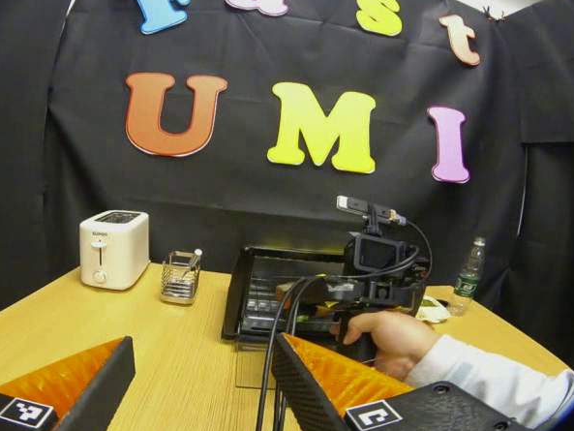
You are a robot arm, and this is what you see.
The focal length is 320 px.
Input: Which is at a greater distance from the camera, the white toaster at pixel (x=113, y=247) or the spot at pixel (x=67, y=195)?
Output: spot at pixel (x=67, y=195)
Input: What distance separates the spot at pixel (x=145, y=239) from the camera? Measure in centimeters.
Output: 67.5
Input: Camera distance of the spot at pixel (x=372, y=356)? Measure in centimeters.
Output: 30.1
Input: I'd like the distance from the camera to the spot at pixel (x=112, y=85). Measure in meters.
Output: 0.741
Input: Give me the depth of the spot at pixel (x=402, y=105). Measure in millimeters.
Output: 904
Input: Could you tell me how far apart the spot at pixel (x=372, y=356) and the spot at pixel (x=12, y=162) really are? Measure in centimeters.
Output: 92.4
